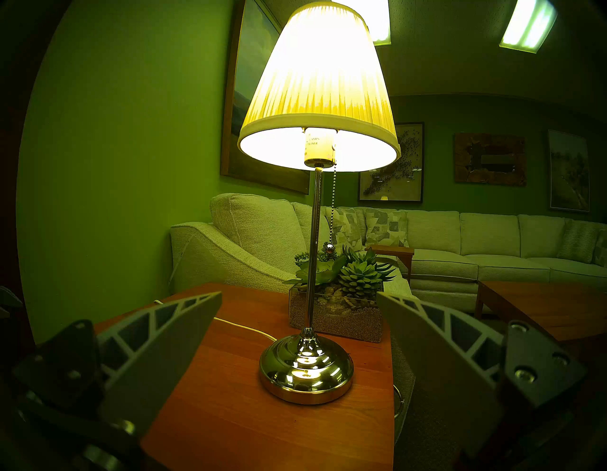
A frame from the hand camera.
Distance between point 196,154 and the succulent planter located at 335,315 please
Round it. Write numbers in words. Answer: Ninety-eight centimetres.
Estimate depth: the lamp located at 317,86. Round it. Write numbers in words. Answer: Twenty-three centimetres.
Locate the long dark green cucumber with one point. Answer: No long dark green cucumber in this image.
